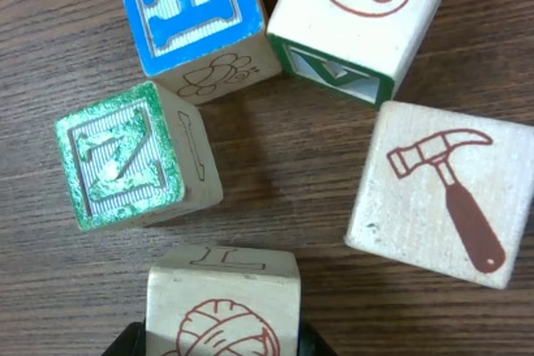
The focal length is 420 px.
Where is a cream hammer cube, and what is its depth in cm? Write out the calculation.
Pixel: (455, 163)
Edges: (427, 267), (467, 115)
Size in the image = sqrt((467 - 427)^2 + (267 - 115)^2) = 157 px
Physical size ≈ 2.9 cm
Depth = focal length * physical size / size in the image = 420 * 2.9 / 157 = 7.8 cm
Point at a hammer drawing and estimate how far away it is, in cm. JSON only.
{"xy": [429, 151], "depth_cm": 8.0}
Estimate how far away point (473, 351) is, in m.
0.10
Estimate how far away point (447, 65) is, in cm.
10.7
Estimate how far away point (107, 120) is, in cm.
10.3
